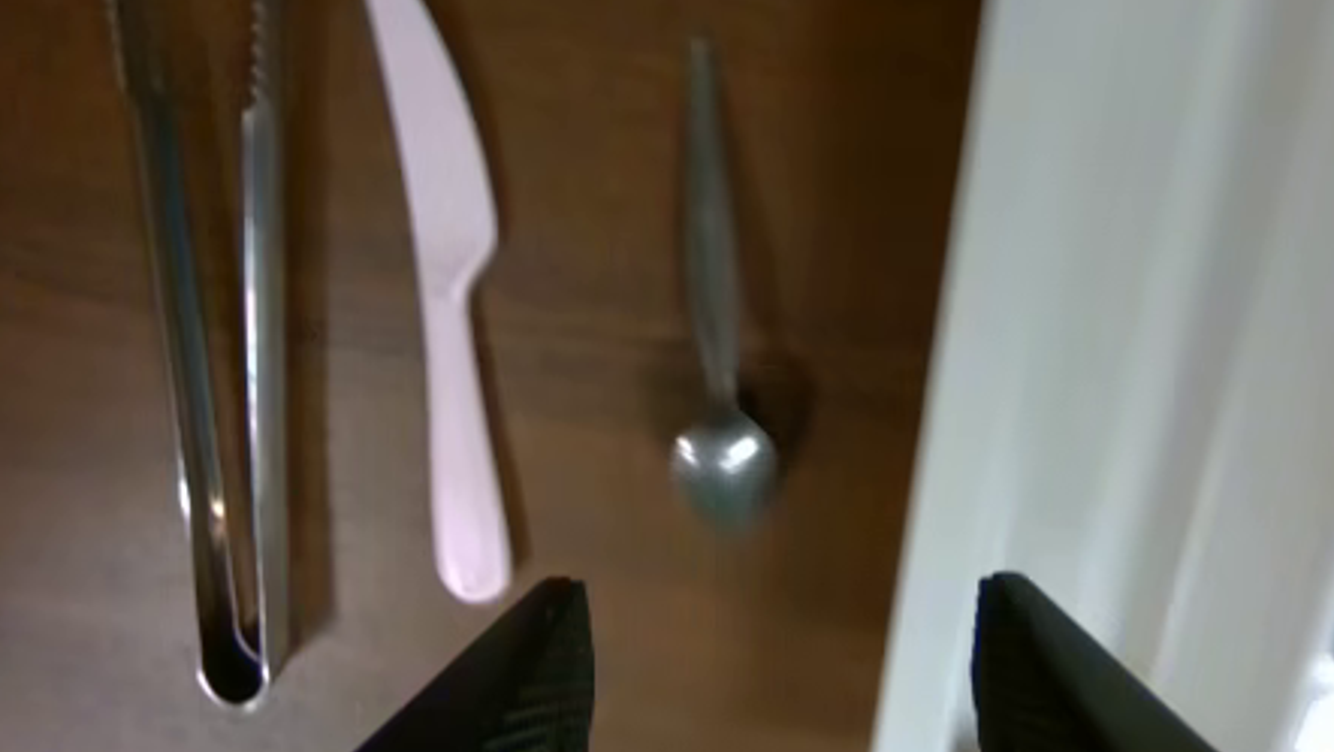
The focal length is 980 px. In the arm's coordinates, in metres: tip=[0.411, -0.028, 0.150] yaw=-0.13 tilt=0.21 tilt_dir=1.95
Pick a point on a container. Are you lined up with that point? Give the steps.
Container: pixel (1151, 188)
Spot straight below the gripper: (852, 244)
Gap right in the picture ~ 0.072 m
Gap up in the picture ~ 0.018 m
Picture right, in the arm's axes = (cos(yaw), sin(yaw)) = (cos(-0.13), sin(-0.13)) = (0.992, -0.130)
Picture up, in the arm's axes = (-sin(yaw), cos(yaw)) = (0.130, 0.992)
Move = gap right * picture right + gap up * picture up = 0.072 * (0.992, -0.130) + 0.018 * (0.130, 0.992) = (0.074, 0.008) m
Goal = tip + move = (0.411, -0.028) + (0.074, 0.008) = (0.485, -0.020) m
Distance to move = sqrt(0.074**2 + 0.008**2) = 0.074 m
Lined up (within 0.02 m)? 0.074 >= 0.02, so no
